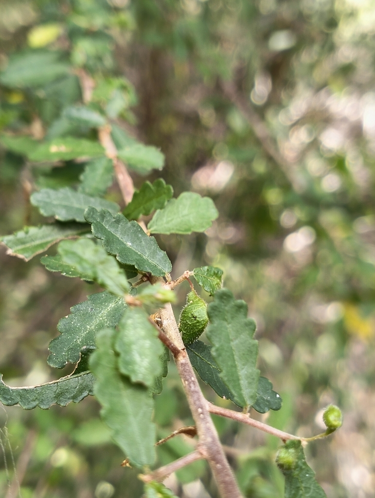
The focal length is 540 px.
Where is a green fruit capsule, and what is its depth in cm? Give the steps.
Location: (193, 318)
Opposite edges: (188, 344), (196, 293)
Span in pixels = sqrt((196 - 188)**2 + (344 - 293)**2) = 52 px
Physical span ~ 1.1 cm
Depth = focal length * physical span / span in pixels = 540 * 1.1 / 52 = 11.4 cm
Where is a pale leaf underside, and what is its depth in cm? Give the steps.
Location: (234, 346)
Opposite edges: (221, 289), (248, 406)
Span in pixels = sqrt((248 - 221)**2 + (406 - 289)**2) = 120 px
Physical span ~ 2.4 cm
Depth = focal length * physical span / span in pixels = 540 * 2.4 / 120 = 10.8 cm
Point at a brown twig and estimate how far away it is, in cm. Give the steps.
Location: (183, 369)
Opposite edges: (106, 127), (223, 496)
Span in pixels = sqrt((223 - 106)**2 + (496 - 127)**2) = 387 px
Physical span ~ 7.5 cm
Depth = focal length * physical span / span in pixels = 540 * 7.5 / 387 = 10.5 cm
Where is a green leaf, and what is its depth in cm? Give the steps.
Location: (123, 403)
Opposite edges: (98, 334), (146, 464)
Span in pixels = sqrt((146 - 98)**2 + (464 - 334)**2) = 139 px
Physical span ~ 2.5 cm
Depth = focal length * physical span / span in pixels = 540 * 2.5 / 139 = 9.7 cm
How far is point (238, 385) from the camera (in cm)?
11.0
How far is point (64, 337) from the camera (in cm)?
11.6
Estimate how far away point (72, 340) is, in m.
0.12
